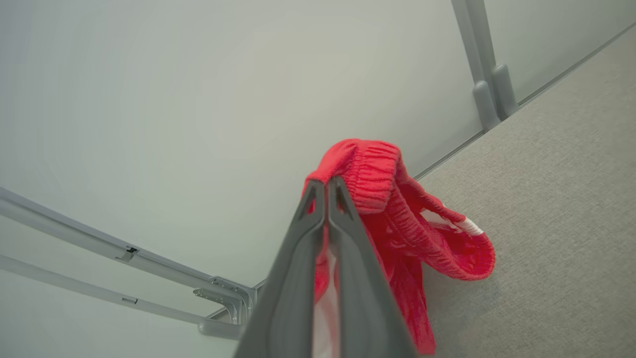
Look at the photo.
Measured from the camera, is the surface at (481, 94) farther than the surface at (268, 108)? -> Yes.
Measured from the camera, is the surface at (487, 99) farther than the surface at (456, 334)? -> Yes.
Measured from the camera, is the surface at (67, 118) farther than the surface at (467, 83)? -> No.
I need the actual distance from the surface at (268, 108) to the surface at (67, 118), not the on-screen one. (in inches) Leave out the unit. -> 14.9
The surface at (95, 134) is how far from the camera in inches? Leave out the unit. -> 18.1
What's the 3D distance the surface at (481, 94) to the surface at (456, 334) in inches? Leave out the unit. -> 22.8
